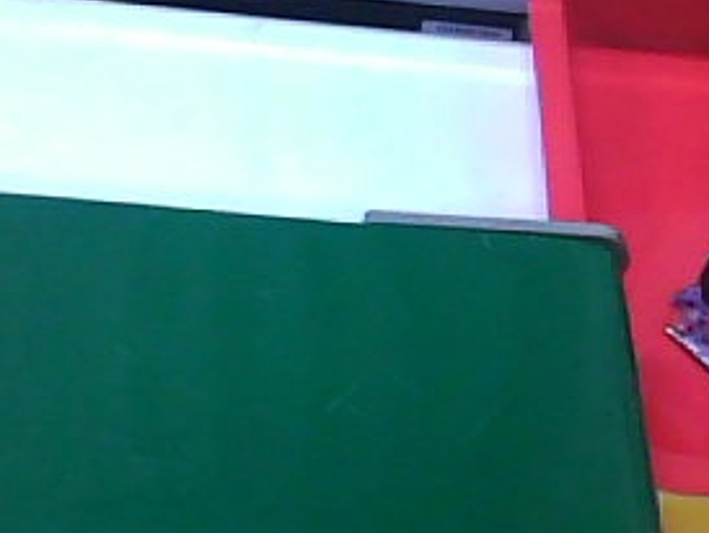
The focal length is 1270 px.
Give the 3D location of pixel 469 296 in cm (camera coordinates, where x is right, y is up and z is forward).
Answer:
(3.2, -0.8, 35.9)

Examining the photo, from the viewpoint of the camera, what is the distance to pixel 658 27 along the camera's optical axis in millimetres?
528

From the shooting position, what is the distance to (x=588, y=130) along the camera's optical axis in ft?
1.664

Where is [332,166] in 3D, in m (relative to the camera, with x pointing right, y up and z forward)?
(-0.008, 0.037, 0.486)

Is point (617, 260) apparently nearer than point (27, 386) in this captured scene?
No

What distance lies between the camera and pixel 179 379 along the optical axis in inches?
13.01

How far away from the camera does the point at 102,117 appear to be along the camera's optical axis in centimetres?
49.0

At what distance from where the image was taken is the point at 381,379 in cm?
33.8

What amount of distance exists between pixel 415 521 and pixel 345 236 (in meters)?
0.093

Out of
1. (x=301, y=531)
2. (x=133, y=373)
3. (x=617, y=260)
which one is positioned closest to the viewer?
(x=301, y=531)

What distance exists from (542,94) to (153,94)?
0.489 feet

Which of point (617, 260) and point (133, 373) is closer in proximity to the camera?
point (133, 373)

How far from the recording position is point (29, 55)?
50.8 centimetres

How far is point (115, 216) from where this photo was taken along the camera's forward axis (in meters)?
0.363

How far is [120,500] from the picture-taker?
0.305 meters

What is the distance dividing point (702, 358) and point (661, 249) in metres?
0.053

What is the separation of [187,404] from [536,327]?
10.0 centimetres

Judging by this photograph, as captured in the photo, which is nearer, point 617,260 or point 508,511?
point 508,511

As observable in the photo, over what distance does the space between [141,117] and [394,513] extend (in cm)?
23.4

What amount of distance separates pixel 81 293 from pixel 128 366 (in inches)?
1.08

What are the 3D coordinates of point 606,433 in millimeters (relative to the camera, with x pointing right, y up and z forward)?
(67, -44, 334)

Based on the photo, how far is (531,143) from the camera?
0.500m

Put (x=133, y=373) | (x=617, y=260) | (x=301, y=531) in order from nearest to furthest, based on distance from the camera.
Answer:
(x=301, y=531)
(x=133, y=373)
(x=617, y=260)
